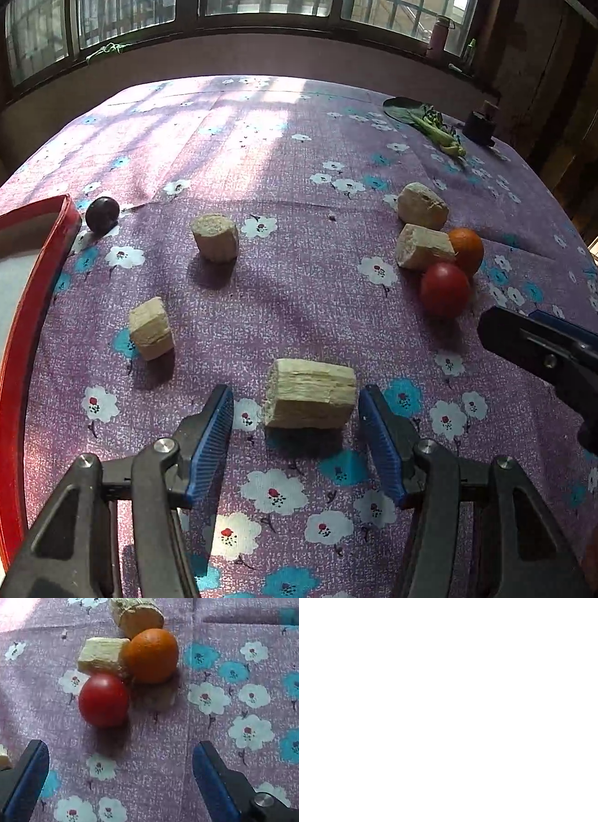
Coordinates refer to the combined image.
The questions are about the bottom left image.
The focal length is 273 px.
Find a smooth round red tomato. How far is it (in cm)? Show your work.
Location: (105, 701)
Edge pixels: (103, 672), (103, 729)
Apparent span = 729 - 672 = 57 px
Physical span ≈ 3.5 cm
Depth = focal length · physical span / apparent span = 273 · 3.5 / 57 = 16.8 cm
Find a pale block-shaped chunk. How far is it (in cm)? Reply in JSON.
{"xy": [102, 656], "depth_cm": 17.6}
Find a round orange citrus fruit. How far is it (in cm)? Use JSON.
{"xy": [151, 655], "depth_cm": 16.6}
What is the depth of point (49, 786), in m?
0.163
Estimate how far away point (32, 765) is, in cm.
9.8
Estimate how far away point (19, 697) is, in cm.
21.4
